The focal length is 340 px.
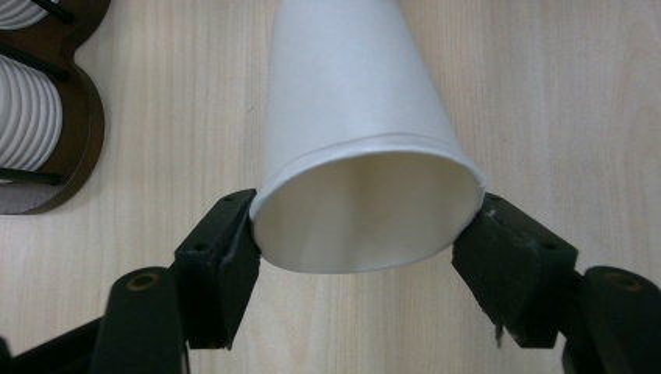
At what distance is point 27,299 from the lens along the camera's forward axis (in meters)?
0.209

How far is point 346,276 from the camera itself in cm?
18.5

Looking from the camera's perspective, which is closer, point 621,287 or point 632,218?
point 621,287

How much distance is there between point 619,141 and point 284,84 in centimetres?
18.5

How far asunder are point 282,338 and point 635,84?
0.231 metres

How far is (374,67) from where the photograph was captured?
0.075 meters

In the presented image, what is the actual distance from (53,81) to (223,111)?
108mm

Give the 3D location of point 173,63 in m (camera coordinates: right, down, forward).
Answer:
(-0.099, -0.078, 0.212)

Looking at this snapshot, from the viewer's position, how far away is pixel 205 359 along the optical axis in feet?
0.624

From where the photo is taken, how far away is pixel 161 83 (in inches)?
8.34

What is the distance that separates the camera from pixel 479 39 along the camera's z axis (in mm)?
188

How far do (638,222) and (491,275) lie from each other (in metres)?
0.155

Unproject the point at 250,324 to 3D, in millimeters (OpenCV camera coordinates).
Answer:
(-45, 77, 189)

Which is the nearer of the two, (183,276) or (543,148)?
(183,276)

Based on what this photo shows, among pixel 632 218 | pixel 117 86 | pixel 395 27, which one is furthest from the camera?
pixel 117 86

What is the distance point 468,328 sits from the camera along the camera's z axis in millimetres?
174

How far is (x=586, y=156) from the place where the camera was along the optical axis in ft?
0.573
